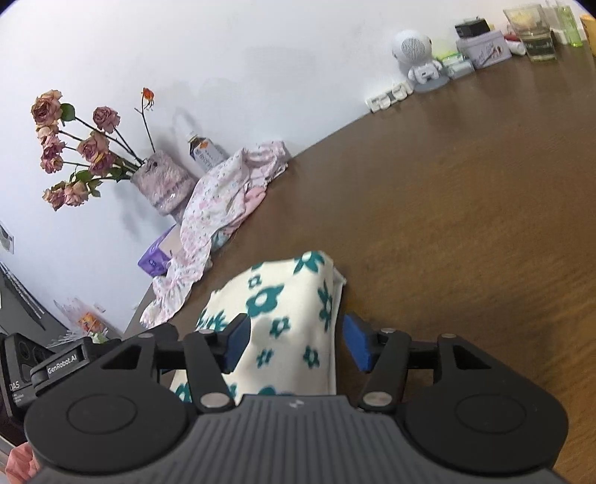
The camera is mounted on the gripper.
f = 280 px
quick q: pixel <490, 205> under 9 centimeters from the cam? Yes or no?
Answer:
No
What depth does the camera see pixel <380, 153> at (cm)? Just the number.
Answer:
37.4
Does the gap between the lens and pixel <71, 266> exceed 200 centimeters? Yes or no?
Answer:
No
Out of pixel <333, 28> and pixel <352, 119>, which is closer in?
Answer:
pixel <333, 28>
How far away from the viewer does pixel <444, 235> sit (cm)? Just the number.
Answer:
19.9
